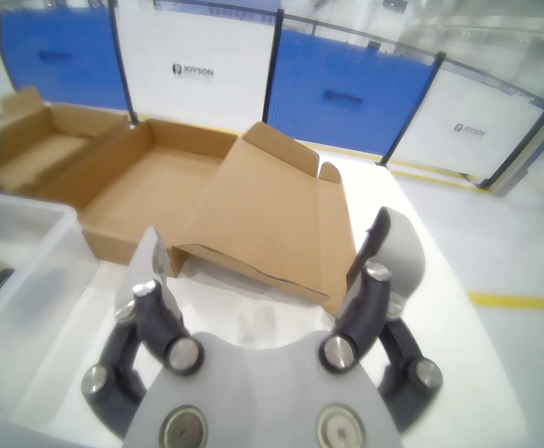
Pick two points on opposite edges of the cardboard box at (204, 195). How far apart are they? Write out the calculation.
Physical span ≈ 48.8 cm
Edge pixels: (72, 165), (350, 230)
Apparent span = √((350 − 72)² + (230 − 165)²) = 285 px
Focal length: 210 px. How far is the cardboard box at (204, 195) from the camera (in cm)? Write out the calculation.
Depth = focal length × physical span / apparent span = 210 × 48.8 / 285 = 36.0 cm
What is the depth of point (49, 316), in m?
0.193
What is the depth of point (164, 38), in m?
1.806
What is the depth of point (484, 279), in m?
1.536
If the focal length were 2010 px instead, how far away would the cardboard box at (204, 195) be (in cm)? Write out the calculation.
Depth = focal length × physical span / apparent span = 2010 × 48.8 / 285 = 344.2 cm
